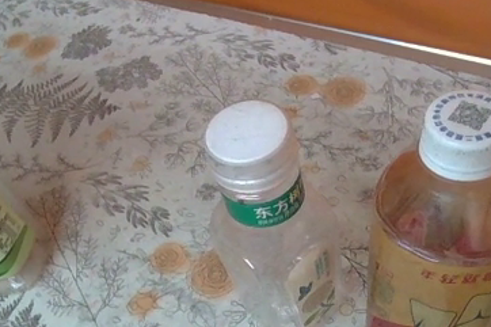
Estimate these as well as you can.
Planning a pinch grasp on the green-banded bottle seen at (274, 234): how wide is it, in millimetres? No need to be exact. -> around 65 millimeters
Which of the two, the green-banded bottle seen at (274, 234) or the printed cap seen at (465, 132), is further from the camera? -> the green-banded bottle
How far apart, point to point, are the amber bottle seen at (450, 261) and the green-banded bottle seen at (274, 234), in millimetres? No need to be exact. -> around 86 millimeters
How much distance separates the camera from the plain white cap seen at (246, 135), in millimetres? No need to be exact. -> around 224 millimeters
